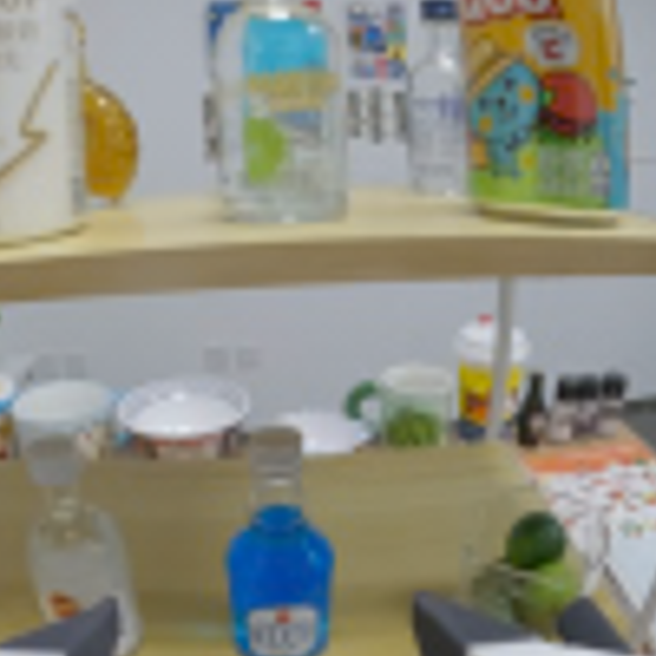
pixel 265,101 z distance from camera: 5.8 in
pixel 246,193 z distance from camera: 6.1 in
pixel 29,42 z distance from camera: 5.2 in
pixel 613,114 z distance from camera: 5.8 in
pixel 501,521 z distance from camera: 9.1 in
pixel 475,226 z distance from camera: 6.2 in
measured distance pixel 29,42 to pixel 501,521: 9.9 in
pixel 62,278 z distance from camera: 5.0 in
